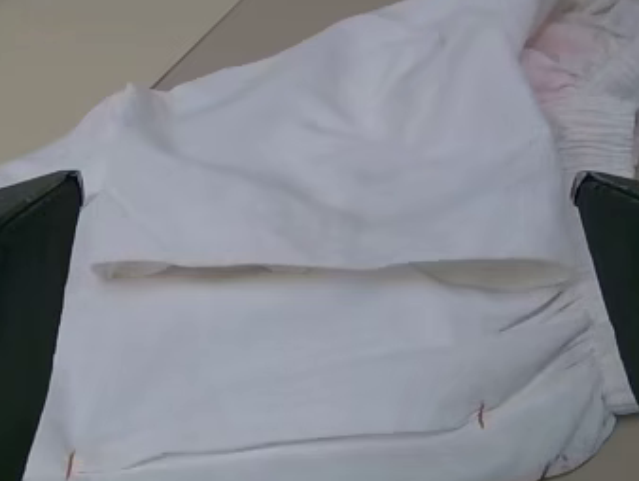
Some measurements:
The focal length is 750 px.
Input: Camera-to-point at column 178, row 391 range?
Output: 28.9 cm from the camera.
Input: How far away does the point at column 354, row 459 sit from the point where this was shot?
Output: Estimated at 26.0 cm.
Input: Can you tell me which is farther away, the point at column 450, row 203 or the point at column 422, row 466?
Output: It would be the point at column 450, row 203.
Input: Quick one: the point at column 517, row 21 or the point at column 78, row 122, which is farther out from the camera?
Output: The point at column 78, row 122 sits farther back.
Input: Estimate the camera's range to the point at column 335, row 190.
Output: That's 34.1 cm.
Input: The point at column 450, row 203 from the point at column 335, row 190, distance?
Output: 5.3 cm or so.
